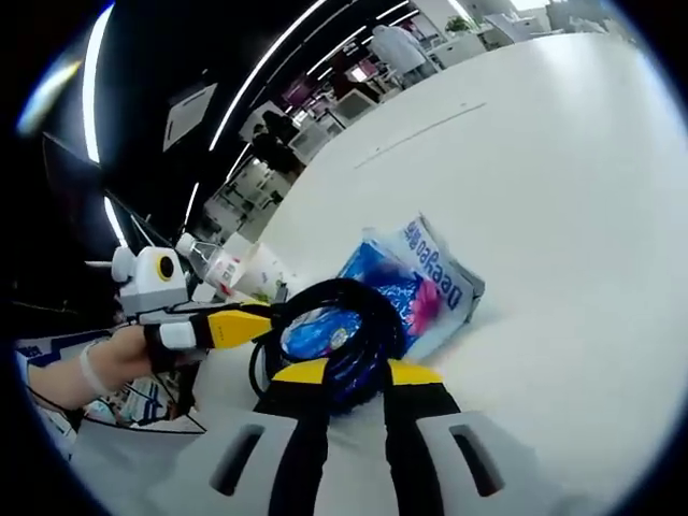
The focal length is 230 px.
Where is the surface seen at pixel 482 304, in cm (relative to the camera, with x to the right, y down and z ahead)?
(7.9, 2.7, 12.5)

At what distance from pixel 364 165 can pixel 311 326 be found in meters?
0.351

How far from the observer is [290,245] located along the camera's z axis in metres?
0.440

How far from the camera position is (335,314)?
0.185 m

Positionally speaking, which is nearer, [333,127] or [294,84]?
[294,84]

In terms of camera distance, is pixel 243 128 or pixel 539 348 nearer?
pixel 539 348

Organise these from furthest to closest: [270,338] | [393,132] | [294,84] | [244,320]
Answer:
[294,84], [393,132], [270,338], [244,320]

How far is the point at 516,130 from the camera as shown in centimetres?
17.9

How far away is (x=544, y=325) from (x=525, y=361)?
0.075 ft

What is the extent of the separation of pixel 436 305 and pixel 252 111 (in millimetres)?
6156

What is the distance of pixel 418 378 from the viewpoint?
0.282 ft

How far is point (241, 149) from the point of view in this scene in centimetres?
473.0

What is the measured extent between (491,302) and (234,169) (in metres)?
6.189

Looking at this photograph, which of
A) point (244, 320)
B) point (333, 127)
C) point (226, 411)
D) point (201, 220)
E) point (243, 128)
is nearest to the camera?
point (244, 320)

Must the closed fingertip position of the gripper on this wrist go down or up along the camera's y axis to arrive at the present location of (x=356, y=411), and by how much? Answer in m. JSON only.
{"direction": "down", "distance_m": 0.052}

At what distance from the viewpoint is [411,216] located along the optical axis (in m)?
0.227

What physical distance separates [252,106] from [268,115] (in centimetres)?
273.5

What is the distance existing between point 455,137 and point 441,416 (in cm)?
31.9

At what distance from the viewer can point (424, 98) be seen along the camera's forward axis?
1.561 ft

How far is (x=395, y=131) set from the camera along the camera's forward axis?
43.7 centimetres

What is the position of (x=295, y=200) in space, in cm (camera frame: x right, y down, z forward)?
(-18.8, -19.2, 68.1)

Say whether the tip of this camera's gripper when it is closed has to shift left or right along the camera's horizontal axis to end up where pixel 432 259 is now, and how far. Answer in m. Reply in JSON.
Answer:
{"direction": "right", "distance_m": 0.039}

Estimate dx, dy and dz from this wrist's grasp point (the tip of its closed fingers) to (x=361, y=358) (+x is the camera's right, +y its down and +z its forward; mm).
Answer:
(-7, 4, 2)

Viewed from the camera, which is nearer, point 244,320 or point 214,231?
point 244,320

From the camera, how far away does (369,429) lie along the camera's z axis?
0.122 meters

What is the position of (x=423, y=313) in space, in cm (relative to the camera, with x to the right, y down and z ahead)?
(4.2, 3.2, 13.5)

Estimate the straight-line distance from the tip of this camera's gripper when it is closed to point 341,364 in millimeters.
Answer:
22
